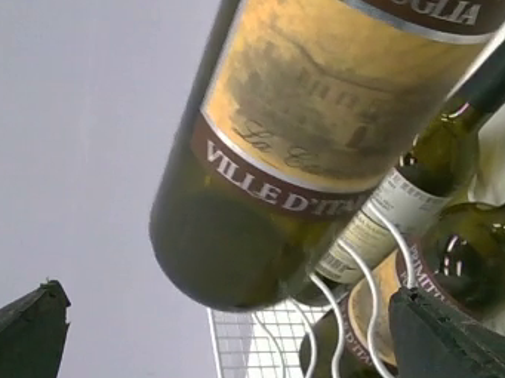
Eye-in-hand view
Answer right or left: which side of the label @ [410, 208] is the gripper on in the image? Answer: left
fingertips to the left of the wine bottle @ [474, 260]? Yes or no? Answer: yes
